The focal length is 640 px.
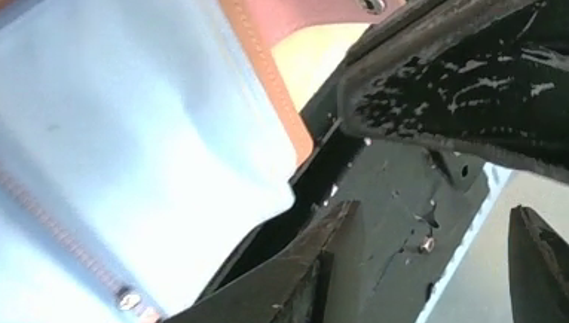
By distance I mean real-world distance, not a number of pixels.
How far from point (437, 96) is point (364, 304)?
0.200 m

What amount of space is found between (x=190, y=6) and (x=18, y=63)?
0.043 metres

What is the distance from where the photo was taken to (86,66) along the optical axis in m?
0.163

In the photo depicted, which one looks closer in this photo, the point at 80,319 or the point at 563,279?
the point at 563,279

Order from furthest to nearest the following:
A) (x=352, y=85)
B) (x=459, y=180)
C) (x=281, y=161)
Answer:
(x=459, y=180) > (x=281, y=161) > (x=352, y=85)

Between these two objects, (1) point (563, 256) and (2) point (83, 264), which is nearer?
(1) point (563, 256)

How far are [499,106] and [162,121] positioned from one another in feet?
0.339

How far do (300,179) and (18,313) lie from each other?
4.33 inches

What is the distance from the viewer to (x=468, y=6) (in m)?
0.094

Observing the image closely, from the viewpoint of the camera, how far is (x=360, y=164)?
266mm

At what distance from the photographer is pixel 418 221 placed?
0.999 feet

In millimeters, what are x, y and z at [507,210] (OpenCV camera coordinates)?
(138, 31, 383)

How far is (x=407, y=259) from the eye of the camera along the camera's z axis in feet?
1.008

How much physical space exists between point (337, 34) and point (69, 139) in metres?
0.105

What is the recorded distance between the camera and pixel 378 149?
0.271 meters

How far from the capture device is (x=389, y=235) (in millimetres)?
293

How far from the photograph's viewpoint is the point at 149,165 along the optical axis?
186 mm

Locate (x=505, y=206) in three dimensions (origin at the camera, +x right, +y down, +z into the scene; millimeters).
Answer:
(136, 28, 381)

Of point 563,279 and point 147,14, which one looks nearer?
point 563,279

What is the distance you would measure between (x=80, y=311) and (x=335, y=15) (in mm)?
111

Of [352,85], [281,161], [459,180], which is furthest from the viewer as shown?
[459,180]

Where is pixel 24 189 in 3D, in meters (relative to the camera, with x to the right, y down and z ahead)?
(-0.058, 0.006, 0.164)

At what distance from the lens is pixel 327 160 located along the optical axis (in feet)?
0.849
